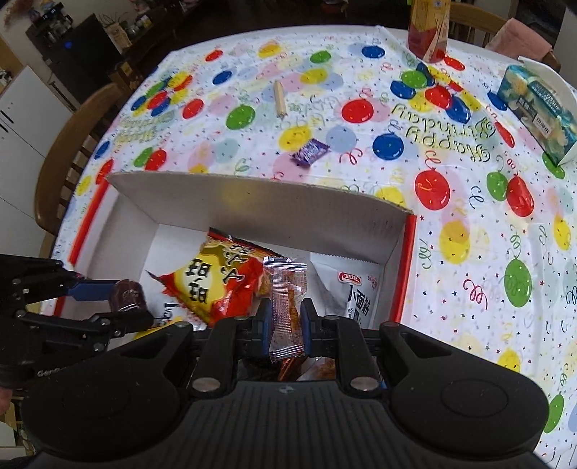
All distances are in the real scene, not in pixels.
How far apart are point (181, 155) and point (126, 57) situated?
2.392 meters

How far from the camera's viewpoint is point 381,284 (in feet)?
0.786

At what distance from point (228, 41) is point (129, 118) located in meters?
0.280

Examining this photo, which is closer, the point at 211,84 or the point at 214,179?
the point at 214,179

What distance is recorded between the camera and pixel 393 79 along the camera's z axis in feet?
1.113

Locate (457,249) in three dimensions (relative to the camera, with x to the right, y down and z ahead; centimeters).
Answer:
(17.5, 0.9, 23.6)

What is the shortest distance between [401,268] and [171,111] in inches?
17.51

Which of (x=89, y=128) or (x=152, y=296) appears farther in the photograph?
(x=89, y=128)

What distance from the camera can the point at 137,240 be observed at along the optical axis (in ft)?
0.938

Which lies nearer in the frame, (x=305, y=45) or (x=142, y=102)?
(x=305, y=45)

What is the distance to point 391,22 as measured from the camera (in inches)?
50.32

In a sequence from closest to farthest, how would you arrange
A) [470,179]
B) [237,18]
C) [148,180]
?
1. [148,180]
2. [470,179]
3. [237,18]

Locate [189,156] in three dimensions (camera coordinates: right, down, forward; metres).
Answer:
(-0.134, -0.118, 0.350)

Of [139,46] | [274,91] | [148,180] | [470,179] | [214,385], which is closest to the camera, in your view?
[214,385]

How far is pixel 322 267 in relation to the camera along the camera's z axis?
0.214 metres

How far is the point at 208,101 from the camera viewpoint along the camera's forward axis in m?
0.393

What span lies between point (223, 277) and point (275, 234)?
70 mm

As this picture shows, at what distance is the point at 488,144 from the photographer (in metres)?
0.264

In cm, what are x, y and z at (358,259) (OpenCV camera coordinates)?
(6.9, 1.8, 24.9)

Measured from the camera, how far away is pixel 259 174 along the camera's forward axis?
31.4 centimetres

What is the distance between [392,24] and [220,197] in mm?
1962

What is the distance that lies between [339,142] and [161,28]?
305.6 cm

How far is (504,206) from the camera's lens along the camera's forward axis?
236mm
